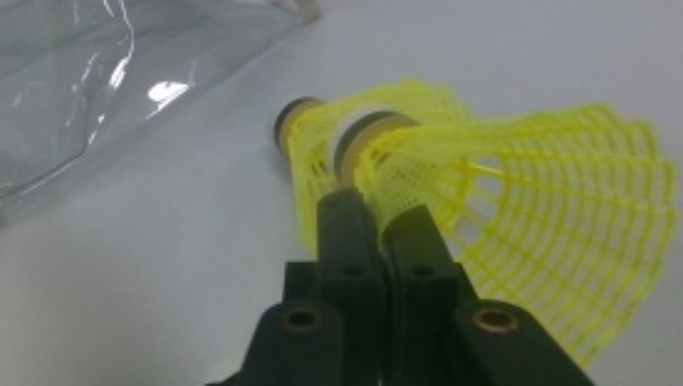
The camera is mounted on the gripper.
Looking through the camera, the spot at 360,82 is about 24.3cm away.
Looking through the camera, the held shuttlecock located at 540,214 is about 14.1cm away.
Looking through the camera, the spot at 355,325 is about 8.0cm away.
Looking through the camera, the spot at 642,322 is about 15.4cm away.
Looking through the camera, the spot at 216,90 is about 25.9cm away.
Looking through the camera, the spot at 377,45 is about 25.8cm away.
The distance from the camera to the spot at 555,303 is 13.8cm.
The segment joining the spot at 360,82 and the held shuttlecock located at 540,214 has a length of 12.4cm.
